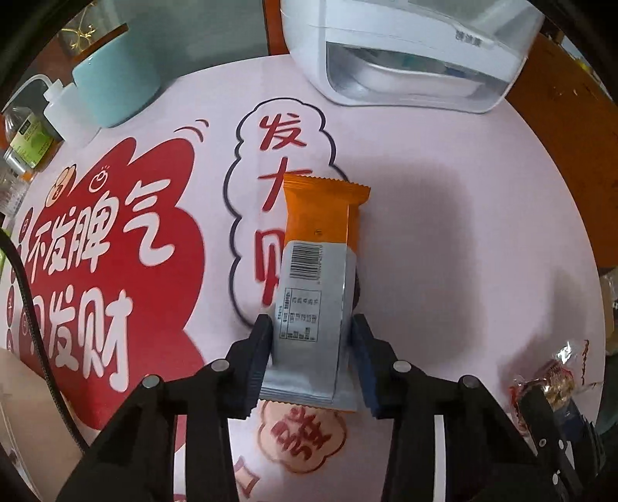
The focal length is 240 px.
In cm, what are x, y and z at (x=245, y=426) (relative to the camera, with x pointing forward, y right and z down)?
(10.9, -3.5, 9.4)

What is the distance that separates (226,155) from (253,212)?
0.063 meters

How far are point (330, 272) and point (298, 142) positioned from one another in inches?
4.52

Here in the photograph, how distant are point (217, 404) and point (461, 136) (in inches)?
11.07

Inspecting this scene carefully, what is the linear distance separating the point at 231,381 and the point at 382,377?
5.2cm

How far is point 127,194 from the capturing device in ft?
0.534

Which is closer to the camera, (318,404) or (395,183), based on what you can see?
(318,404)

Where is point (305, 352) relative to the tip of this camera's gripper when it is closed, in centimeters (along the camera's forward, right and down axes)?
(-2.3, -0.1, 0.8)

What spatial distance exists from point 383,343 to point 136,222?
19.0 cm

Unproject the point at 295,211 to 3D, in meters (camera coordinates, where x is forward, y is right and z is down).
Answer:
(0.134, -0.007, -0.029)

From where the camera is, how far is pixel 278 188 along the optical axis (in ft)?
0.518

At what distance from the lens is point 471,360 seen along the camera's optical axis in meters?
0.117

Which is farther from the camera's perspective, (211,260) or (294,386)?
(211,260)

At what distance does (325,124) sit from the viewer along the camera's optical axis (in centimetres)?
18.1

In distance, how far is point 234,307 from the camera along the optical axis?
132 millimetres

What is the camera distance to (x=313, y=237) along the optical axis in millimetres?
128

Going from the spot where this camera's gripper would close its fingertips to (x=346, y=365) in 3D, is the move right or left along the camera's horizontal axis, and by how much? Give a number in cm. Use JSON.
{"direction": "right", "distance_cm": 1.9}

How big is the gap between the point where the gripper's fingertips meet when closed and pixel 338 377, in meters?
0.037

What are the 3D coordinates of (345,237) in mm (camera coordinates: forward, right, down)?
(126, 21, -13)

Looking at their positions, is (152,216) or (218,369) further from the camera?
(152,216)

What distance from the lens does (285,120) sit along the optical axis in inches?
7.23

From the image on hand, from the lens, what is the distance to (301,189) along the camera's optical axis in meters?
0.137

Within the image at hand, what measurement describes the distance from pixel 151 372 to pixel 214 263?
0.281 feet

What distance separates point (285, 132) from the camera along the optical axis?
0.584ft

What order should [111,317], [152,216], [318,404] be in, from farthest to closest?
1. [152,216]
2. [111,317]
3. [318,404]

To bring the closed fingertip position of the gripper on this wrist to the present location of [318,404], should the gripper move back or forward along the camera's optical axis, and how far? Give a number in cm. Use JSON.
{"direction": "back", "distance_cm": 3.0}

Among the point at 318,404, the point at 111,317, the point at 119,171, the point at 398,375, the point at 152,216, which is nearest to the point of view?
the point at 398,375
